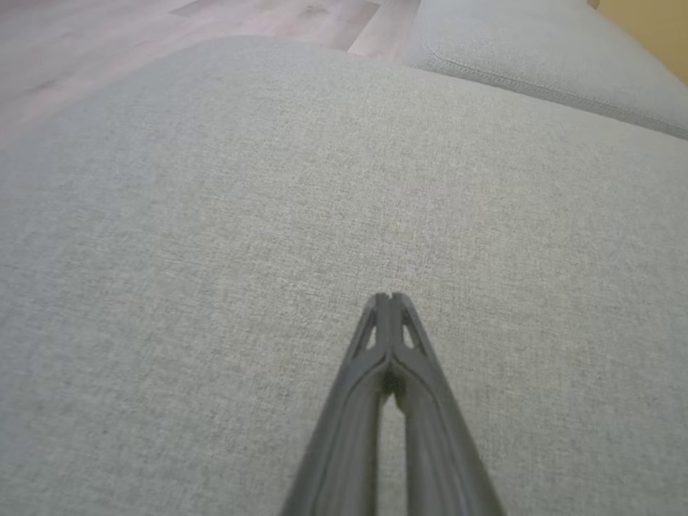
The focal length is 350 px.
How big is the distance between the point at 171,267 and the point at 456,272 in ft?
0.43

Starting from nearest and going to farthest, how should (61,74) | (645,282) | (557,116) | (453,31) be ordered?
1. (645,282)
2. (557,116)
3. (453,31)
4. (61,74)

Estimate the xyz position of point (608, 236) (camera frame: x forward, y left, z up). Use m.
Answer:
(0.190, -0.157, 0.014)

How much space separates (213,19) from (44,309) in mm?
1715

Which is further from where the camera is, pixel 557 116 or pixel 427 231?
pixel 557 116

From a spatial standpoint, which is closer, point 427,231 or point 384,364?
point 384,364

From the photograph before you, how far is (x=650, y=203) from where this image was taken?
216mm

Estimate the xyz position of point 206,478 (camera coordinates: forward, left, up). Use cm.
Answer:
(11.6, 4.5, -7.3)

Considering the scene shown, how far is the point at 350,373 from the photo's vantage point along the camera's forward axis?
7.4 centimetres

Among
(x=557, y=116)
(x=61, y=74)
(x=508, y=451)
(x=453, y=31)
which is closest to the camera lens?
(x=508, y=451)

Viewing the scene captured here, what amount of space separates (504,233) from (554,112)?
218mm

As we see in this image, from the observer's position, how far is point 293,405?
0.13 meters

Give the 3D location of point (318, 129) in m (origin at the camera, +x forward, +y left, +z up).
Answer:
(0.244, 0.017, 0.087)

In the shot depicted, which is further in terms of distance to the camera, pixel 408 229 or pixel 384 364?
pixel 408 229

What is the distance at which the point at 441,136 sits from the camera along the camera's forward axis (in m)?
0.25

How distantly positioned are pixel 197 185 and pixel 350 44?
61.17 inches

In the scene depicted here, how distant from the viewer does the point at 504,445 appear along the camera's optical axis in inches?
4.77

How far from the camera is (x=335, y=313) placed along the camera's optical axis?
5.95 inches

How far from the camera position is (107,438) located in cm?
12.2

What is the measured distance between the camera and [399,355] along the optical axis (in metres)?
0.08

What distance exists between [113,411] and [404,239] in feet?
0.45

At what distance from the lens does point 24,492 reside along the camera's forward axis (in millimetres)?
113

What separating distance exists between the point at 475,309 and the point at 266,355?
93 millimetres
